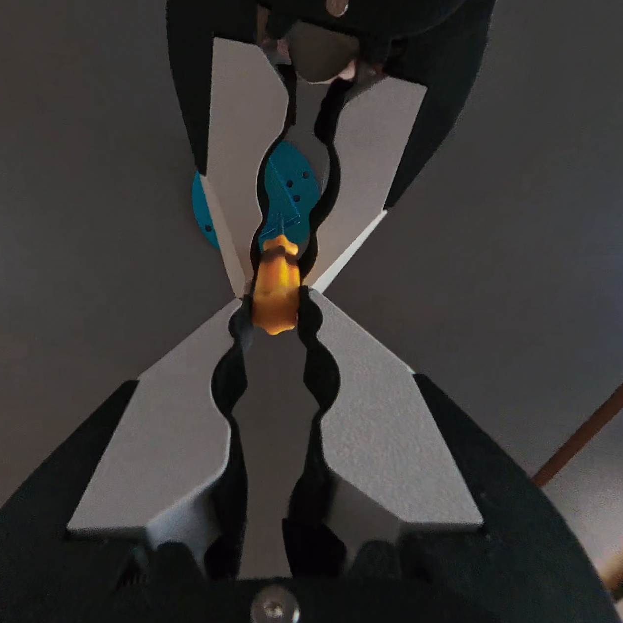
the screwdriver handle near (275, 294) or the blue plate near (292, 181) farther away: The blue plate.
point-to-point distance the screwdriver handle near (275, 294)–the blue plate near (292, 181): 15 cm.
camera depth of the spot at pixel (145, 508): 6 cm.
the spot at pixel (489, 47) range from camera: 24 cm.
